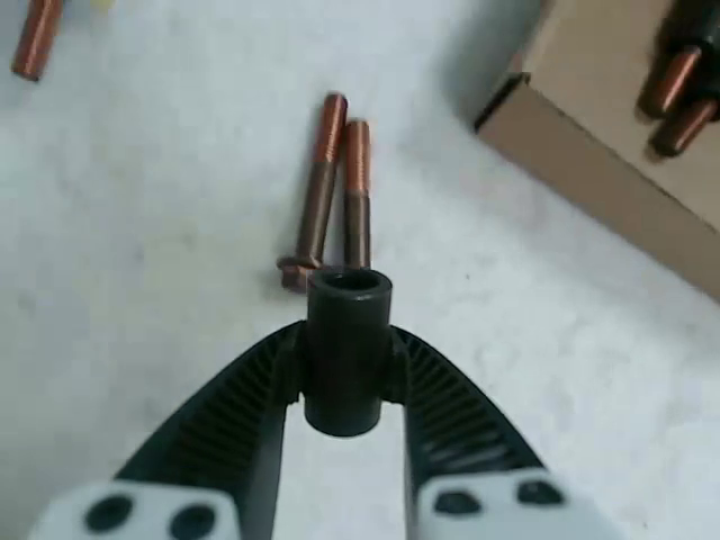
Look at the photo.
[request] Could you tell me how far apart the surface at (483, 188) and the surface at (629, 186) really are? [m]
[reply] It comes to 0.051 meters.
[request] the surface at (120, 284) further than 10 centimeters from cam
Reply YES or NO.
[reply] YES
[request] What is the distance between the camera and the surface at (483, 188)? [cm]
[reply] Its depth is about 19.8 centimeters.
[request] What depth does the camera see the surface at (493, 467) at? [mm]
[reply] Roughly 85 millimeters from the viewpoint.
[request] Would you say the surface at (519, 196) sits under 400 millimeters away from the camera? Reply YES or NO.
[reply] YES
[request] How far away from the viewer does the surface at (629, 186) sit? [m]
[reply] Looks like 0.177 meters.
